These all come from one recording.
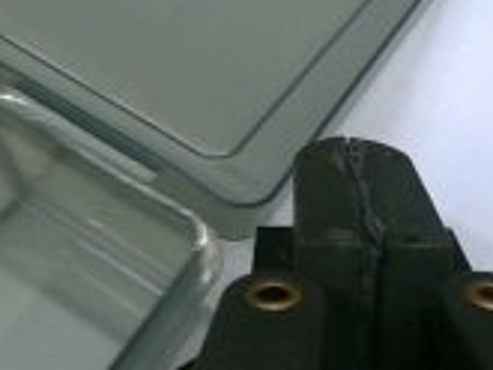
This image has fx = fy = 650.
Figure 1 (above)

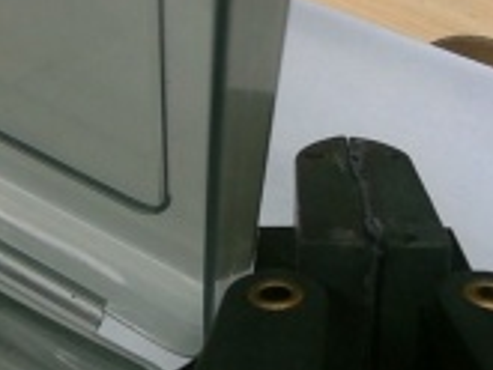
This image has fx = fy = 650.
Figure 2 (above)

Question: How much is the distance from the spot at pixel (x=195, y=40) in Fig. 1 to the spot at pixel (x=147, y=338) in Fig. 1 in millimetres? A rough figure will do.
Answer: 98

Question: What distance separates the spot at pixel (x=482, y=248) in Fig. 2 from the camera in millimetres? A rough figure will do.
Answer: 145

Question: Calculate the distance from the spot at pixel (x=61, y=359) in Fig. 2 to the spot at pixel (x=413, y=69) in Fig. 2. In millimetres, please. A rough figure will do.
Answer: 114

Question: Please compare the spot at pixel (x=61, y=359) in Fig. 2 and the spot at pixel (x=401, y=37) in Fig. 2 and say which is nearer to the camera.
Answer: spot at pixel (x=61, y=359) in Fig. 2

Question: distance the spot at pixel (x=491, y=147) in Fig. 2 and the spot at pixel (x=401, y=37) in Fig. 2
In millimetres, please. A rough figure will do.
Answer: 43

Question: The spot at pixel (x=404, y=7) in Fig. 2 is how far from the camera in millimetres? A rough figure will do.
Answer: 223

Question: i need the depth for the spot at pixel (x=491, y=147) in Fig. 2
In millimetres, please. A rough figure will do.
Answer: 160

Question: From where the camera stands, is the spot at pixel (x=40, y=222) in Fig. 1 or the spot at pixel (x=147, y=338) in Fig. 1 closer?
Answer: spot at pixel (x=147, y=338) in Fig. 1

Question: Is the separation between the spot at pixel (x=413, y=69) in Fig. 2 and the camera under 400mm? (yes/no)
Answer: yes

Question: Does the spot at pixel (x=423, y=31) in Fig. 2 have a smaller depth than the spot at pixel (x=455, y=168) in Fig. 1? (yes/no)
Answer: no

